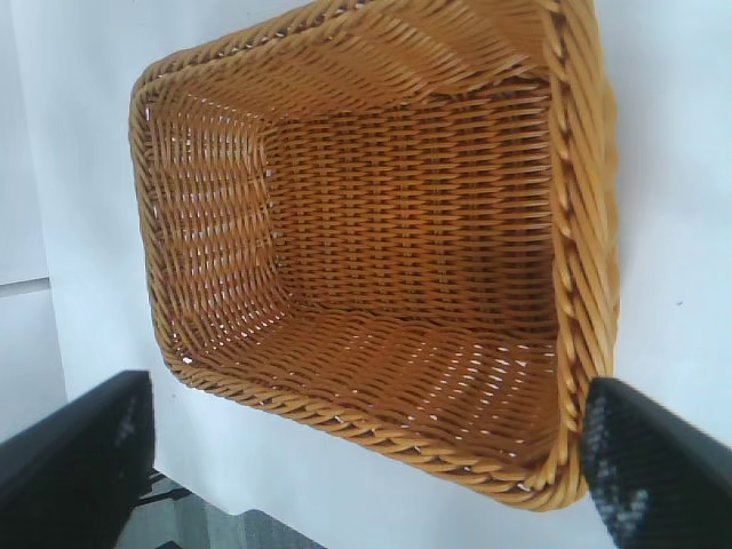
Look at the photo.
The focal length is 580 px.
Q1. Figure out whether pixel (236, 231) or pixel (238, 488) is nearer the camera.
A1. pixel (236, 231)

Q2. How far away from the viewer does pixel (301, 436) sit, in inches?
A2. about 16.6 in

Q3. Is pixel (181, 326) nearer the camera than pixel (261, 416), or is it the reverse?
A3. pixel (181, 326)

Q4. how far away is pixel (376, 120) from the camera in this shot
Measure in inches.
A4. about 12.9 in

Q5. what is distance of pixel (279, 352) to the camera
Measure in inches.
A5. about 13.6 in

